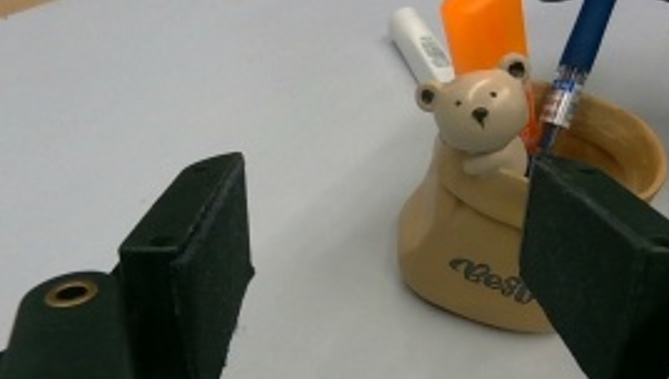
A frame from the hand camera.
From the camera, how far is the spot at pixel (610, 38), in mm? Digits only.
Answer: 418
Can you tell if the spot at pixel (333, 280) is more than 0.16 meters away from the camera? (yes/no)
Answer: yes
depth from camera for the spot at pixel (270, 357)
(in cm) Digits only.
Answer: 20.2
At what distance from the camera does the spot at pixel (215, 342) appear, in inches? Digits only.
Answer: 3.4
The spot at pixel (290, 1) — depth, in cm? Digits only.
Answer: 42.9
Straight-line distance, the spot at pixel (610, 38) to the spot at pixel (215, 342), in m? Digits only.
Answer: 0.429
